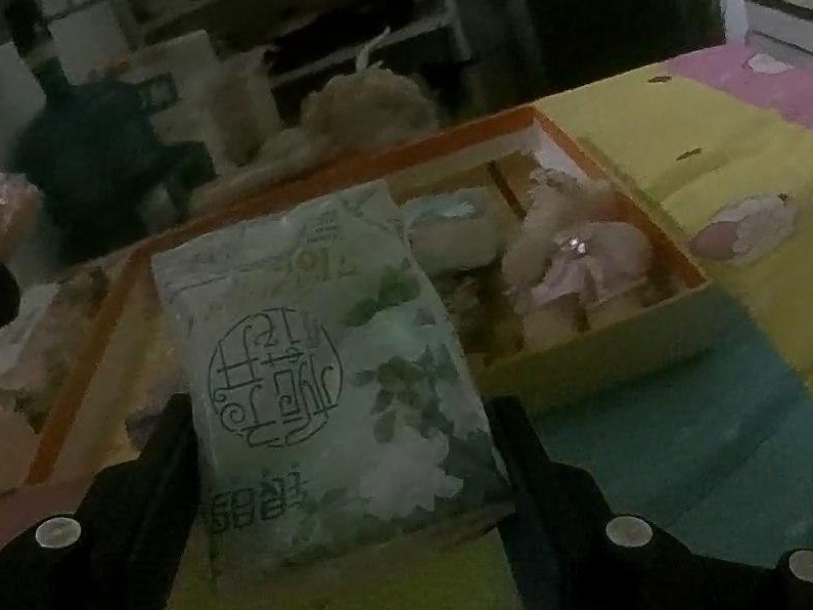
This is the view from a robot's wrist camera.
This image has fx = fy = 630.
Please tell me the depth of the green floral tissue packet at pixel 333,364 as seen from the camera. Answer: 0.110 m
How wide is the green floral tissue packet at pixel 333,364 where the fingers would close on it? Answer: 0.050 m
